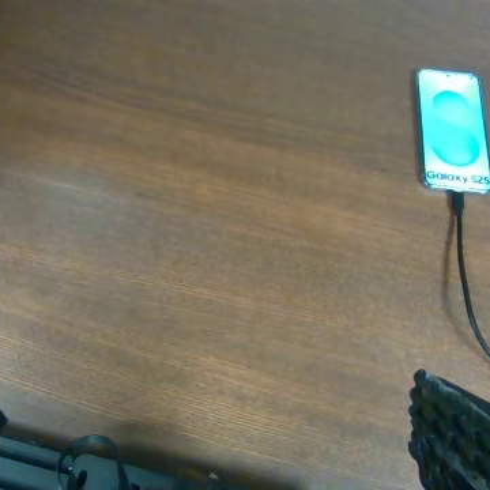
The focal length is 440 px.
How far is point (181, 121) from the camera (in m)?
0.46
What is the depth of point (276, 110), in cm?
47.1
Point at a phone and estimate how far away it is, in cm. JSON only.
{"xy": [456, 158], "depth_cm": 45.5}
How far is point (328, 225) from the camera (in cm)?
42.9
